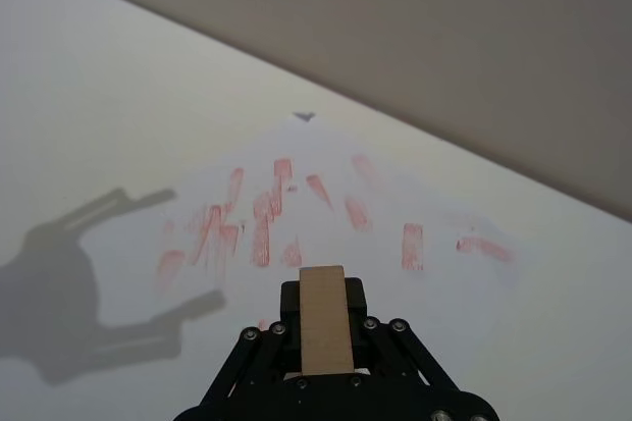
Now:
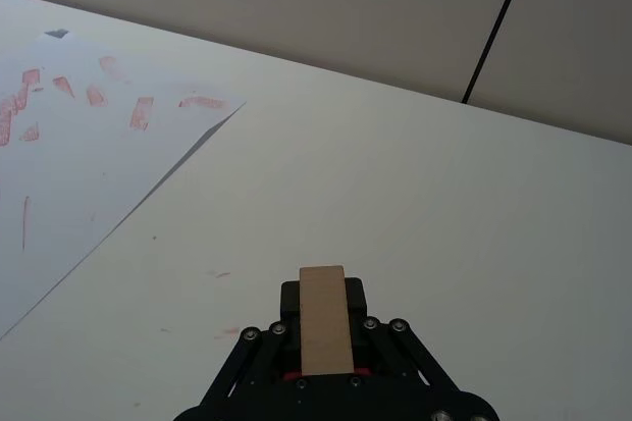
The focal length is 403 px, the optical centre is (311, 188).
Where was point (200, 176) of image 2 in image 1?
[506, 376]
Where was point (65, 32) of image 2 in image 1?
[313, 115]
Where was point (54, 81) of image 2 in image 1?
[308, 179]
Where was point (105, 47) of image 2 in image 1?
[357, 142]
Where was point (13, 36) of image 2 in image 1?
[262, 112]
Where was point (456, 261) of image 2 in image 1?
out of view
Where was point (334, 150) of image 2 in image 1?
out of view
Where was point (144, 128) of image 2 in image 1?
[420, 275]
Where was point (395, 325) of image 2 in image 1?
on the gripper
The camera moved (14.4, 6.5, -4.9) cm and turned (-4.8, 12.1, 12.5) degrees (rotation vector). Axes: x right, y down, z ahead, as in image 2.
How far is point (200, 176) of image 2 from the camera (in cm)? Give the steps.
Match in image 1: (506, 376)
Lens distortion: small
Without the rotation = (506, 376) rotated by (4.8, -12.1, -12.5) degrees = (434, 291)
Parallax in x = 434 − 200 = 234 px
Pixels from centre = 434 − 311 = 123 px
Depth = (focal length × move right − pixels from centre × move ahead) / parallax = (403 × 14.4 − 123 × (-4.9)) / 234 = (5803.2 − (-602.7)) / 234 = 6405.9 / 234 = 27.4 cm
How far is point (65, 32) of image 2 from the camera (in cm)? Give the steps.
Match in image 1: (313, 115)
Lens distortion: small
Without the rotation = (313, 115) rotated by (4.8, -12.1, -12.5) degrees = (206, 88)
Parallax in x = 206 − 65 = 141 px
Pixels from centre = 206 − 311 = -105 px
Depth = (focal length × move right − pixels from centre × move ahead) / parallax = (403 × 14.4 − (-105) × (-4.9)) / 141 = (5803.2 − 514.5) / 141 = 5288.7 / 141 = 37.5 cm
